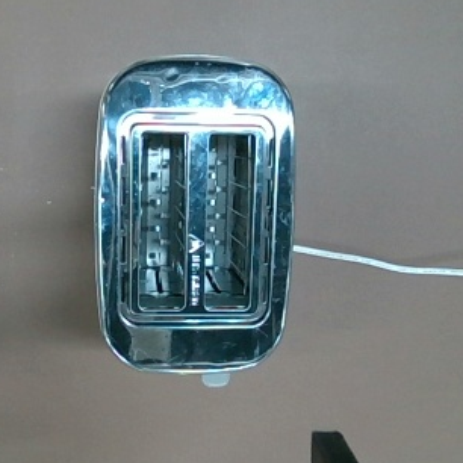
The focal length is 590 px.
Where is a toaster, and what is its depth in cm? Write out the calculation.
Position in the image: (194, 232)
Opposite edges: (190, 370), (197, 57)
Size in the image = sqrt((197 - 190)^2 + (370 - 57)^2) = 313 px
Physical size ≈ 24.2 cm
Depth = focal length * physical size / size in the image = 590 * 24.2 / 313 = 45.6 cm
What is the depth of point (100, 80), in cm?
60.7
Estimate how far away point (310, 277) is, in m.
0.653
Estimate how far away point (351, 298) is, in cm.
66.0
